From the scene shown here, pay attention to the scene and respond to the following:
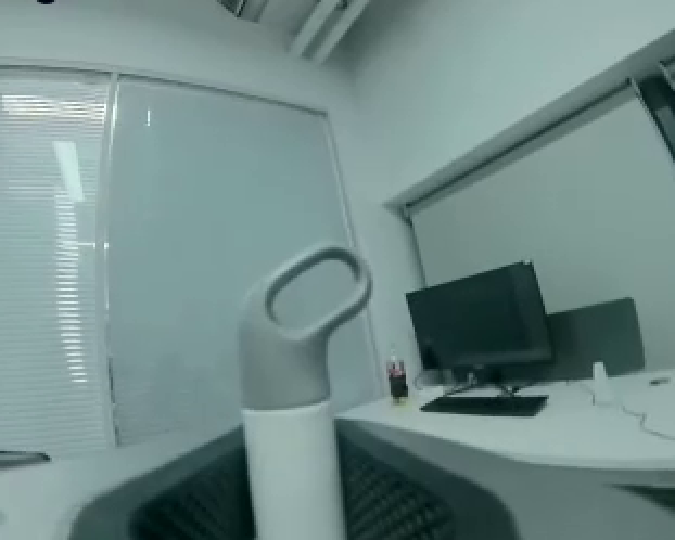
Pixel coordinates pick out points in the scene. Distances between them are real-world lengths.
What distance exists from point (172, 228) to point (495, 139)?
4.580ft

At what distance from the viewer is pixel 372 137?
190.9 cm

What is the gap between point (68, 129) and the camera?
1000 mm

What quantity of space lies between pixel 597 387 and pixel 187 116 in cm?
189.5

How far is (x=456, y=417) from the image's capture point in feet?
3.279

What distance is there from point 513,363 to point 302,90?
1.739 metres

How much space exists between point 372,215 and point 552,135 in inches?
37.69

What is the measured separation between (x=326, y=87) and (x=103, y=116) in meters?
1.291

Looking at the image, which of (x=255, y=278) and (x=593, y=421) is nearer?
(x=593, y=421)

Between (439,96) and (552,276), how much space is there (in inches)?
39.22

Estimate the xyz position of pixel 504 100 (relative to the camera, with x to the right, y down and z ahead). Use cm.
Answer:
(71.5, -70.9, 122.7)

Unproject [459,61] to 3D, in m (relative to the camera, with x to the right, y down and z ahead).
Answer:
(0.597, -0.993, 1.381)

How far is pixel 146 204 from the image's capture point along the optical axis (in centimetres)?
113.5

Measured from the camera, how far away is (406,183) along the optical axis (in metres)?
1.705

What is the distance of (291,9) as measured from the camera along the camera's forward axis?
1.669 m

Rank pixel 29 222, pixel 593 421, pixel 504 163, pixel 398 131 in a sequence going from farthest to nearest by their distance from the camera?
pixel 398 131
pixel 504 163
pixel 29 222
pixel 593 421

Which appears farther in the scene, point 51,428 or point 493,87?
point 493,87

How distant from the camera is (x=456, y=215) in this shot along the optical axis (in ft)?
5.340

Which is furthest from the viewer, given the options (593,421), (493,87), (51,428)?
(493,87)

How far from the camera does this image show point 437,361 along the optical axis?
1.405 meters

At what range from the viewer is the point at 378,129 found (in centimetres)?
186.2

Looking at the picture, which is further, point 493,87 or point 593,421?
point 493,87

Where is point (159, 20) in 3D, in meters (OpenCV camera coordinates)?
(-0.920, -1.328, 1.333)
